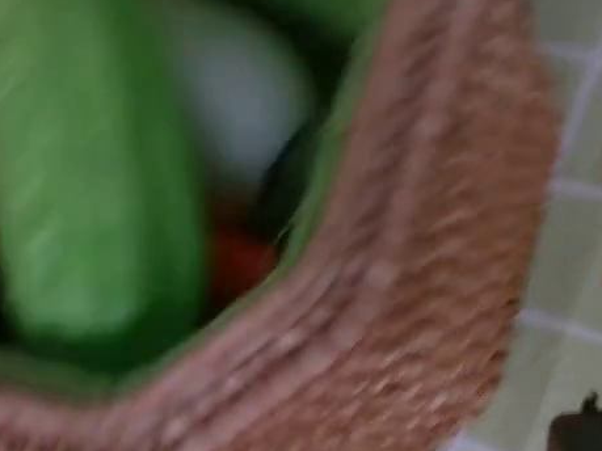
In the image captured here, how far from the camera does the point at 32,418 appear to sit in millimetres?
257

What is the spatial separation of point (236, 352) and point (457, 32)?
8.7cm

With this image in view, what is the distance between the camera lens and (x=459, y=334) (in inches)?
12.17

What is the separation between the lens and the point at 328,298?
251 mm

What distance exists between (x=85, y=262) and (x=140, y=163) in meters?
0.029

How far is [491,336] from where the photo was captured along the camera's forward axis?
33.3cm

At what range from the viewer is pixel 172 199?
0.306 metres

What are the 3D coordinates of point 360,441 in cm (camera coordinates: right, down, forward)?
(1.5, 5.5, 30.4)

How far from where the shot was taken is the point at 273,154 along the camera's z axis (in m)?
0.352

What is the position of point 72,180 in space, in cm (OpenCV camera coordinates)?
(-5.6, -1.1, 29.4)

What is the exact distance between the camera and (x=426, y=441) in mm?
345

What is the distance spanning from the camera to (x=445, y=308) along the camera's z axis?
29.1 cm

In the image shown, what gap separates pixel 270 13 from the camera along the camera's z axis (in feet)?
1.300

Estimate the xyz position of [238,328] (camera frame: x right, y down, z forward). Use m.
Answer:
(-0.013, 0.022, 0.250)

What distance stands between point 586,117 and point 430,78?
127mm

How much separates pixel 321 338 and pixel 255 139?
4.33 inches
